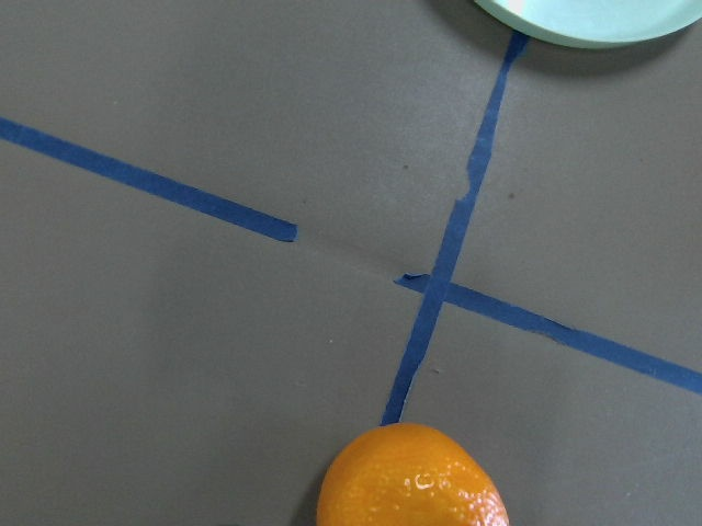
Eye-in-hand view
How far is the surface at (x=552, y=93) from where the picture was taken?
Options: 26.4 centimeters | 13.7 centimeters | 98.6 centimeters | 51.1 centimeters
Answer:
26.4 centimeters
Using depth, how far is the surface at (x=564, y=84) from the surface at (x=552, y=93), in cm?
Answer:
0.9 centimeters.
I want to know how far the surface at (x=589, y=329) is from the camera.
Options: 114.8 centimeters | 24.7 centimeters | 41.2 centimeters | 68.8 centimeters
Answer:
24.7 centimeters
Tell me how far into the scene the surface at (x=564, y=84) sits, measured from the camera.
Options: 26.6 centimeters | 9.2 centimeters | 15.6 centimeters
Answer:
26.6 centimeters
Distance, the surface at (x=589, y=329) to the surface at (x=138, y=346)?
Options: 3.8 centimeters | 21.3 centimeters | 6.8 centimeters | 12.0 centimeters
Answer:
21.3 centimeters
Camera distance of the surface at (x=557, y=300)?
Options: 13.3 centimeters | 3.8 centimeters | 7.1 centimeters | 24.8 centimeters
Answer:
24.8 centimeters
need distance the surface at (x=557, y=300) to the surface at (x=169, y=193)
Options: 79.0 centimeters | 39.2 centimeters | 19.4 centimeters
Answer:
19.4 centimeters
